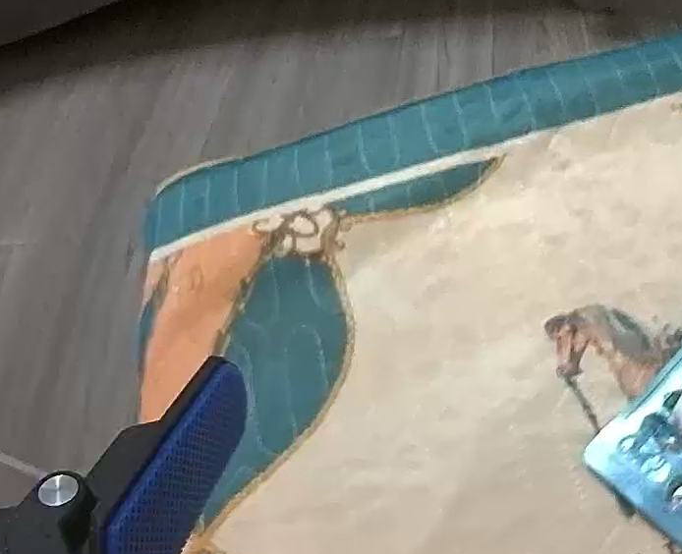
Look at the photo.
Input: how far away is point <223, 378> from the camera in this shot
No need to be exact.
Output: Somewhere near 11 centimetres.
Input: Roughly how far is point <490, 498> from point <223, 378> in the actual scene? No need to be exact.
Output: Roughly 17 centimetres.
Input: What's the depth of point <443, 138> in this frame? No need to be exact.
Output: Around 32 centimetres.
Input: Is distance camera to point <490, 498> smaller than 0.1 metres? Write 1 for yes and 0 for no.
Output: 0
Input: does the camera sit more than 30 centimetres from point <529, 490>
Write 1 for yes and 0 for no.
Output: 0
